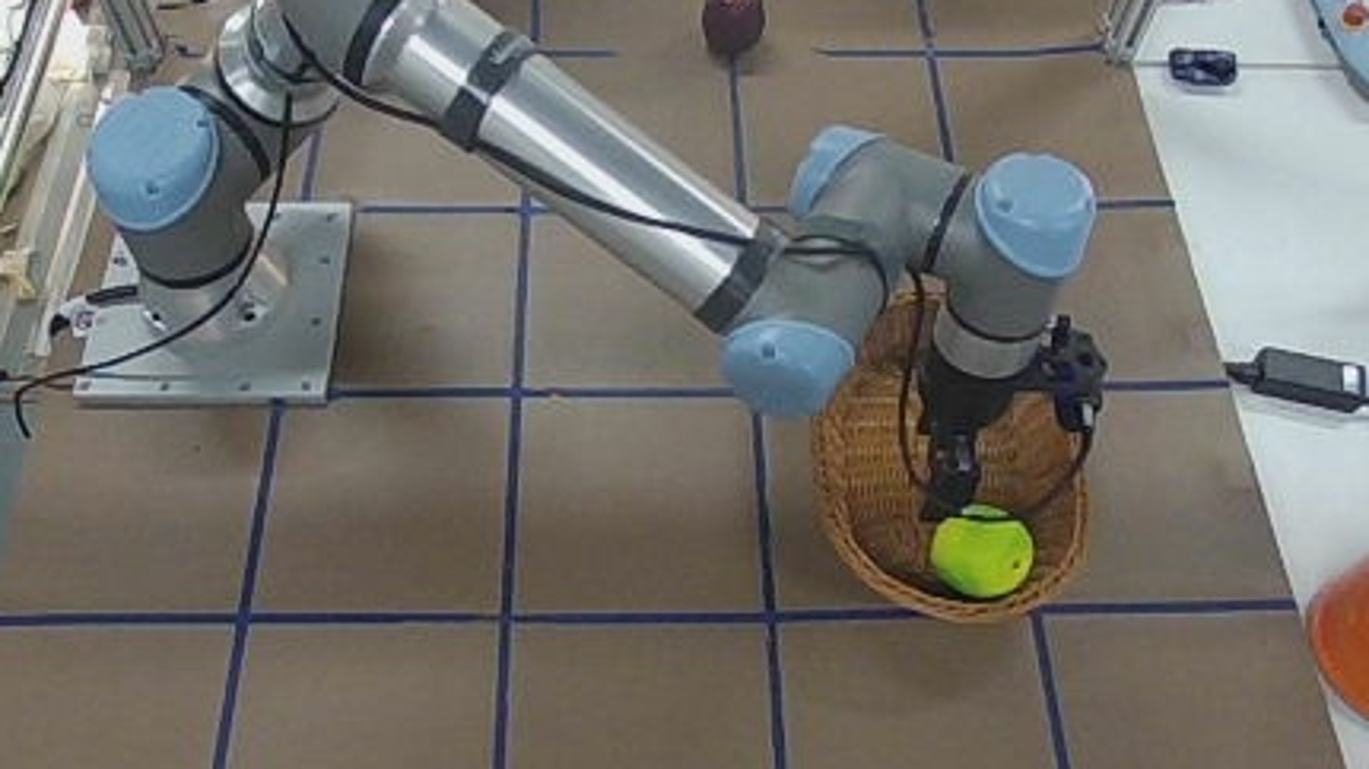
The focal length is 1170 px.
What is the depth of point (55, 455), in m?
1.149
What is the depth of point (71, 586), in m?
1.083
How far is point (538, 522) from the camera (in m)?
1.111
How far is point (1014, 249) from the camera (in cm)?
75.1
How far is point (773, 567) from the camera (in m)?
1.088
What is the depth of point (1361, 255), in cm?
135.6
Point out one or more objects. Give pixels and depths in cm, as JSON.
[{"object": "black power adapter", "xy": [1288, 376], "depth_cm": 125.3}]
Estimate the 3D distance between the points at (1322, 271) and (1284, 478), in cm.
29.5
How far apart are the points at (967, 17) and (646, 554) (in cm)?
83.0
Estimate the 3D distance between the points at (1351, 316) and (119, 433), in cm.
132.9
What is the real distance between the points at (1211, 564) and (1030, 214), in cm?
52.0
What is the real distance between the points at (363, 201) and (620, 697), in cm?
63.3
